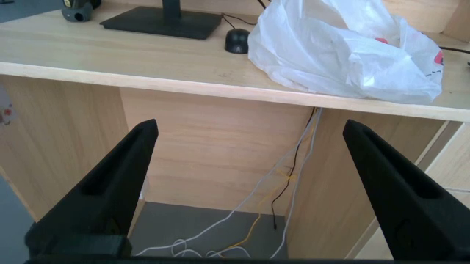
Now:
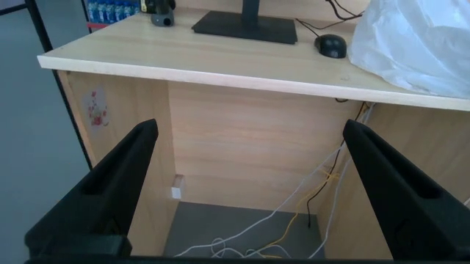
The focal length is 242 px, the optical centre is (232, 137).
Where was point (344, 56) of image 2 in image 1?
[247, 51]
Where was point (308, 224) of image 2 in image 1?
[273, 226]
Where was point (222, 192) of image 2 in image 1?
[186, 192]
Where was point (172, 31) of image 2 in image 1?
[80, 28]
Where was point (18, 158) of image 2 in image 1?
out of view
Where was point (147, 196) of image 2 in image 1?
hidden
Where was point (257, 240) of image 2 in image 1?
[219, 241]
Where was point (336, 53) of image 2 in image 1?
[239, 48]
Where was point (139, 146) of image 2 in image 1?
on the gripper
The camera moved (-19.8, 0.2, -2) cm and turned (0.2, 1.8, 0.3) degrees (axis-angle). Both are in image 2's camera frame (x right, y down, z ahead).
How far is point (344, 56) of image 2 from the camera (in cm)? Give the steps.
In image 1: (247, 51)
Lens distortion: small
Corrected for the turn = (247, 51) rotated by (-0.2, -1.8, -0.3) degrees = (239, 52)
Shift in x = 239 − 344 = -105 px
Pixels from centre = 239 − 232 = 7 px
Depth = (focal length × move right − pixels from centre × move ahead) / shift = (242 × (-19.8) − 7 × (-2)) / (-105) = (-4791.6 − (-14)) / (-105) = -4777.6 / (-105) = 45.5 cm
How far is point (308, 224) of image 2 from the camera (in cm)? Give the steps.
In image 1: (273, 226)
Lens distortion: small
Corrected for the turn = (273, 226) rotated by (-0.2, -1.8, -0.3) degrees = (266, 226)
Shift in x = 266 − 308 = -42 px
Pixels from centre = 266 − 232 = 34 px
Depth = (focal length × move right − pixels from centre × move ahead) / shift = (242 × (-19.8) − 34 × (-2)) / (-42) = (-4791.6 − (-68)) / (-42) = -4723.6 / (-42) = 112.5 cm
